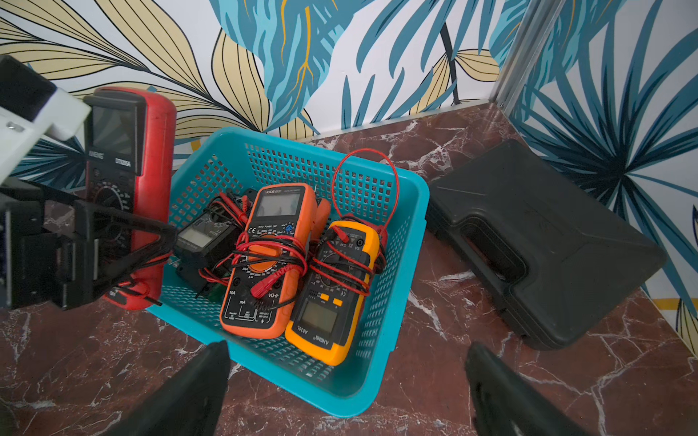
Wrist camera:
If the frame were rotated by one half-turn, where would the yellow meter located at column 332, row 294 sit relative to the small black meter located at column 200, row 237, left or right?
Left.
The orange meter located at column 271, row 260 is not as close as the red multimeter located at column 152, row 158 to which side edge of the photo, left or right?
Left.
Which direction, right or left, is a sideways-moving arm going if it passes over the red multimeter located at column 152, row 158 before the orange meter located at column 271, row 260?
Right.
Would a gripper nudging the black plastic case located at column 547, row 242 straight to the image's vertical midline push it left or right?
Left.
Were the small black meter located at column 200, row 237 dragged directly away from the gripper, would it drift left or right in this view?
Left.
